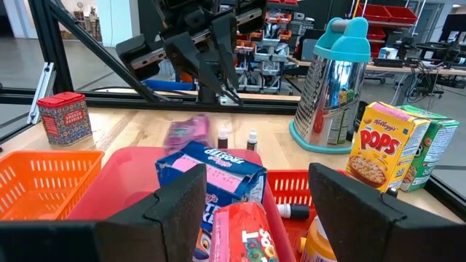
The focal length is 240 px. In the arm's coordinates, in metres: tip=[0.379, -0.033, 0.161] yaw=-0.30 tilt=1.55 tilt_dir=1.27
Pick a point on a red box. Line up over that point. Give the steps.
Red box: pixel (244, 233)
Where the gripper would land: (251, 225)
Error right in the image ≈ -0.004 m
Error up in the image ≈ -0.005 m
Image right, in the arm's axes = (cos(yaw), sin(yaw)) = (cos(-0.30), sin(-0.30)) = (0.955, -0.296)
Image up, in the arm's axes = (-sin(yaw), cos(yaw)) = (0.296, 0.955)
Move = error right * image right + error up * image up = -0.004 * (0.955, -0.296) + (-0.005) * (0.296, 0.955) = (-0.005, -0.004) m
New position = tip + move = (0.379, -0.033) + (-0.005, -0.004) = (0.374, -0.037) m
Distance to move = sqrt((-0.005)^2 + (-0.004)^2) = 0.006 m
Lined up to begin with (within 0.02 m)? 0.006 < 0.02, so yes
